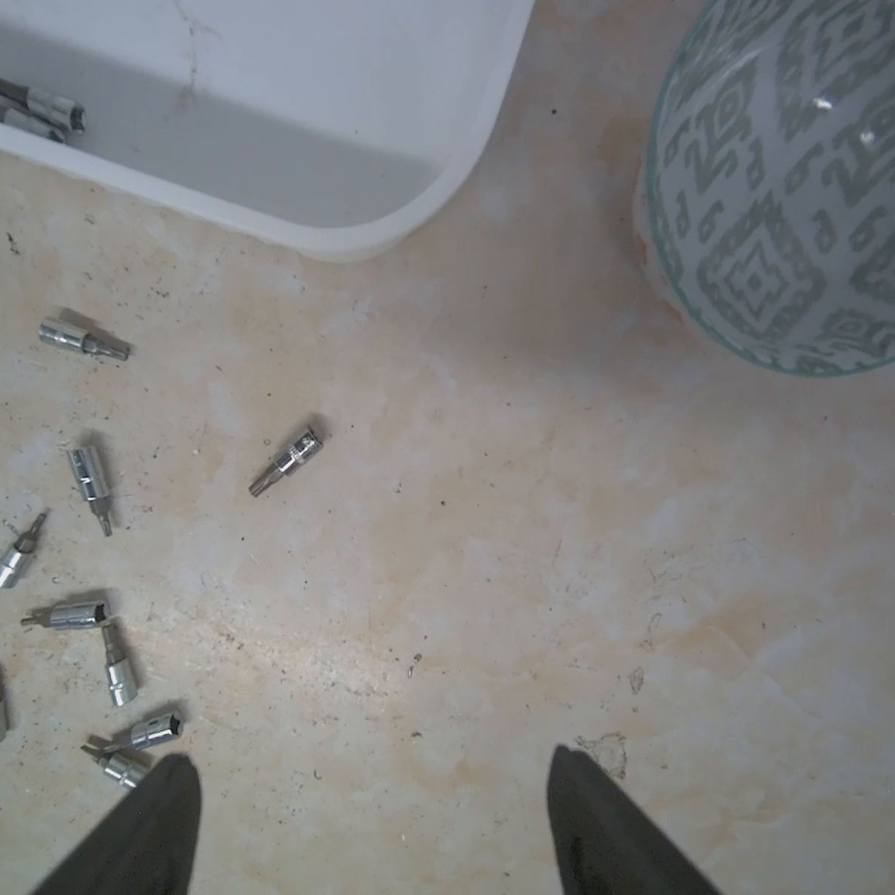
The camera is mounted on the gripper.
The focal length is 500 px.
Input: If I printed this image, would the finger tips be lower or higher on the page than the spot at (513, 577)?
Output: lower
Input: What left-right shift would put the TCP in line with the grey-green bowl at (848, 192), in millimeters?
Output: right 173 mm
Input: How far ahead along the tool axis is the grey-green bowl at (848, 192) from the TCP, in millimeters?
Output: about 148 mm
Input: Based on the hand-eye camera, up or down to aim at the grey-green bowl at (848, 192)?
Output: up
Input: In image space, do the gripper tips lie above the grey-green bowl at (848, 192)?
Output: no
